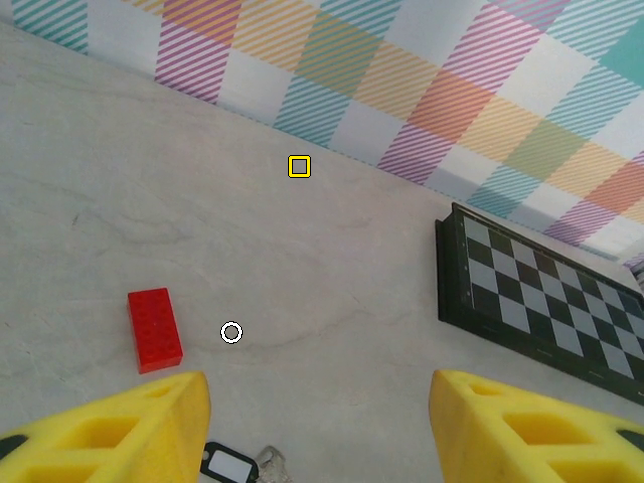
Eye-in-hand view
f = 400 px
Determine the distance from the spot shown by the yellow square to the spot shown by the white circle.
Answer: Approximately 26.7 centimetres.
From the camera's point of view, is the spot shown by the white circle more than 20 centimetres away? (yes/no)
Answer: Yes.
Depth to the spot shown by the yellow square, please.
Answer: Approximately 54.2 centimetres.
